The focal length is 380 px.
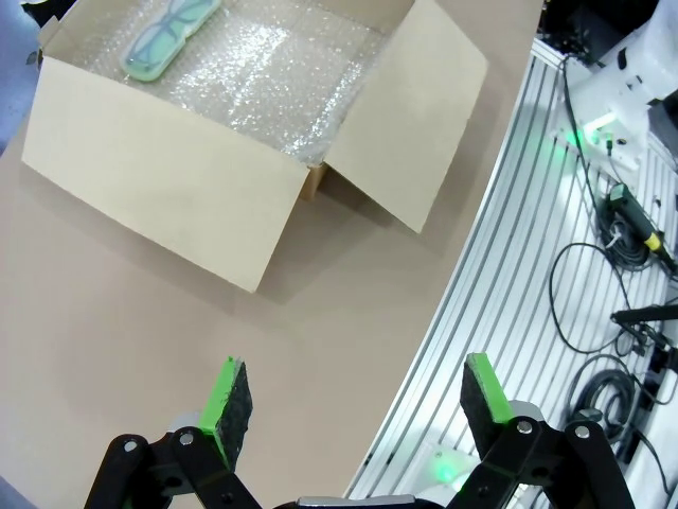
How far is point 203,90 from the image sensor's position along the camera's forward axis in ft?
1.310

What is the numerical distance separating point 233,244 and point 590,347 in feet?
2.088

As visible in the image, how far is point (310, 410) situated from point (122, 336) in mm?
215

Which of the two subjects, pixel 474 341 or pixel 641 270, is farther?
pixel 641 270

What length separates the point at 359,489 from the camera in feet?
1.663

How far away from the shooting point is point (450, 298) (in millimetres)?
574

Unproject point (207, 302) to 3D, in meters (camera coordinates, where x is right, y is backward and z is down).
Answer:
(-0.135, -0.376, 0.043)

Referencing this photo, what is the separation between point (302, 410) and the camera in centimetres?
37.2

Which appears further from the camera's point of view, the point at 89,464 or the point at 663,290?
the point at 663,290

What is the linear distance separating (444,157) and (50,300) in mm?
462

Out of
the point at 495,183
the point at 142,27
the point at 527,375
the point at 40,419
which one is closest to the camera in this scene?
the point at 40,419

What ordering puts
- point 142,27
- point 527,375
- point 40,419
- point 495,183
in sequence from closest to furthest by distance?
1. point 40,419
2. point 142,27
3. point 527,375
4. point 495,183

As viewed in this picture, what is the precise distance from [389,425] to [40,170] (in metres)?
0.573

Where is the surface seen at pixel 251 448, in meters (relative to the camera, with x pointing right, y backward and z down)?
(-0.090, -0.359, 0.194)

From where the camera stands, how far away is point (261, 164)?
0.309 meters

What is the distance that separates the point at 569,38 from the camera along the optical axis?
92.3cm

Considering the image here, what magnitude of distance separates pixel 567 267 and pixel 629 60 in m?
0.402

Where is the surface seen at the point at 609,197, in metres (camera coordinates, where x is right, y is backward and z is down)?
(0.541, -0.626, -0.125)

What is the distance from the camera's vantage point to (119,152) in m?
0.319

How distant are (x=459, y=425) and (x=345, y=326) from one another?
29.9 cm

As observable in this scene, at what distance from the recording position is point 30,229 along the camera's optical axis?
0.358m

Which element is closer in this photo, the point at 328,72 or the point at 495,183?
the point at 328,72

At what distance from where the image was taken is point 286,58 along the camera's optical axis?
417 millimetres
